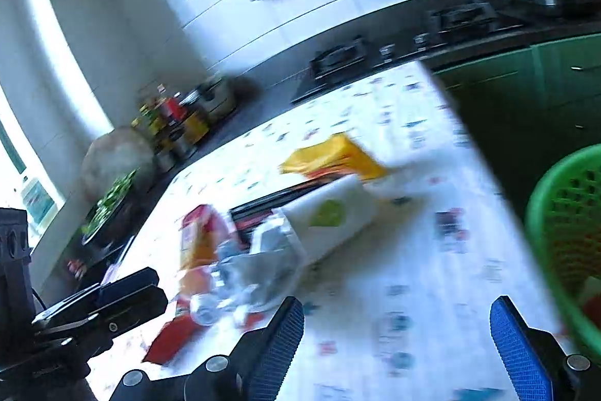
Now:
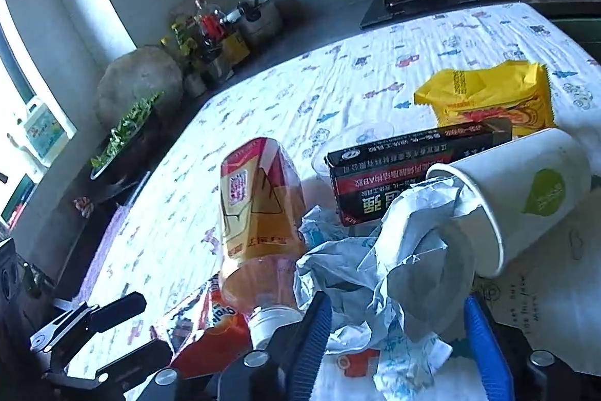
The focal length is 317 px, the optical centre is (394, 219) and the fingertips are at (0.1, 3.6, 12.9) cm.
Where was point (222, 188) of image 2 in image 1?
[180, 237]
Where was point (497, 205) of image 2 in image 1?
[297, 225]
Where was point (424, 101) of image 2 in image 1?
[286, 171]
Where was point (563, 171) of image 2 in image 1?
[344, 199]
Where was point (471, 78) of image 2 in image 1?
[311, 151]
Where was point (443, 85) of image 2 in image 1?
[296, 159]
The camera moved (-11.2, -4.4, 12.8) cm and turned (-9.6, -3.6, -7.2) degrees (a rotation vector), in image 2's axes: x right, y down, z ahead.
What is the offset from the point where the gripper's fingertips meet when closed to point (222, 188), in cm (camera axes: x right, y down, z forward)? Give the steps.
In image 1: (180, 237)
Lens distortion: large, but it has little effect on this depth
Corrected for the turn = (180, 237) rotated by (9.6, 3.6, 7.2) degrees = (208, 159)
Disparity in y = 159 - 188 = -29 px
Pixels from centre = 159 - 219 = -60 px
Depth = (focal length * move down - pixels from centre * move ahead) / disparity = (317 * (-4.4) - (-60) * 12.8) / (-29) = (-1394.8 - (-768)) / (-29) = -626.8 / (-29) = 21.6 cm
Right of the camera: about -13.1 cm
Down from the camera: about -2.4 cm
From the fingertips = (right, down, depth) - fingertips = (-13.1, -2.4, 21.6) - (0.1, 3.6, 12.9) = (-13.2, -6.0, 8.7) cm
Would closing now pinch that exact spot? no
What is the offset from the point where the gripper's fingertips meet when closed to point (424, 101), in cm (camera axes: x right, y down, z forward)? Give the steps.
In image 1: (286, 171)
Lens distortion: too large to triangulate
Estimated depth: about 21.1 cm
Right of the camera: about 2.1 cm
Down from the camera: about -8.3 cm
From the fingertips = (right, down, depth) - fingertips = (2.1, -8.3, 21.1) - (0.1, 3.6, 12.9) = (2.0, -11.9, 8.2) cm
Would closing now pinch that exact spot? no
